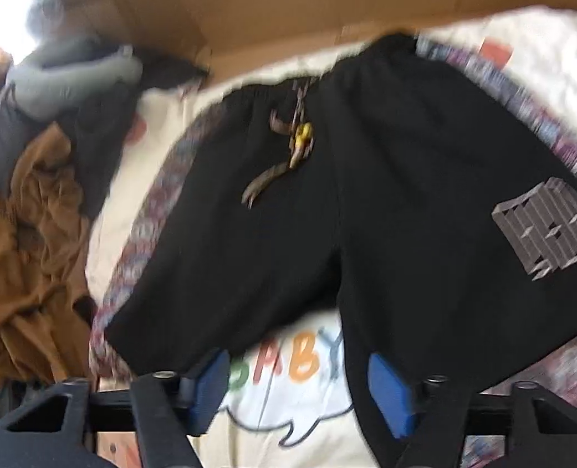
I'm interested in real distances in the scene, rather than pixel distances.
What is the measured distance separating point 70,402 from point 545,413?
0.334 ft

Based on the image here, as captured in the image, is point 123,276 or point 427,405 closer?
point 427,405

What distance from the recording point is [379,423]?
281 mm

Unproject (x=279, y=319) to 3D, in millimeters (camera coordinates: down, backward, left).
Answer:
(78, -373, 9)

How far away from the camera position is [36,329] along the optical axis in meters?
0.429

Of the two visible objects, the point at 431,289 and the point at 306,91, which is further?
the point at 306,91

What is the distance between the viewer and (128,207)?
0.578 metres

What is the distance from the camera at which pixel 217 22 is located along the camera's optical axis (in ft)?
2.425

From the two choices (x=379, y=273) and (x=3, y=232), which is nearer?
(x=379, y=273)

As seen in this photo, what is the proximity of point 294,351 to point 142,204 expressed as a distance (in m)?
0.303

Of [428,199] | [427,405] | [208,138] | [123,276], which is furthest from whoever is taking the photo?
[208,138]

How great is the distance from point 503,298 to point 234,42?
70.6cm

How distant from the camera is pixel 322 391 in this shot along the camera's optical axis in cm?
33.1

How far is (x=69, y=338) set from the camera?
459 mm

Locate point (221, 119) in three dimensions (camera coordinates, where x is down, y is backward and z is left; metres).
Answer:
(-0.162, -0.566, 0.094)

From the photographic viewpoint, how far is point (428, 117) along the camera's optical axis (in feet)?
1.382

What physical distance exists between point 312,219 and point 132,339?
9.15 inches

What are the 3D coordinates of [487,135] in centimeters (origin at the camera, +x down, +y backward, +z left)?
(-10.4, -38.0, -20.1)

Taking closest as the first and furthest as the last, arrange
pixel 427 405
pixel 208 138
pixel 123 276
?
pixel 427 405 < pixel 123 276 < pixel 208 138

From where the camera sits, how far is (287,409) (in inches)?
13.16

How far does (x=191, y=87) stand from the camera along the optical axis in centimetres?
72.8

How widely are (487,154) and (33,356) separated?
22.06 inches

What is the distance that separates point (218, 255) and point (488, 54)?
0.429 meters
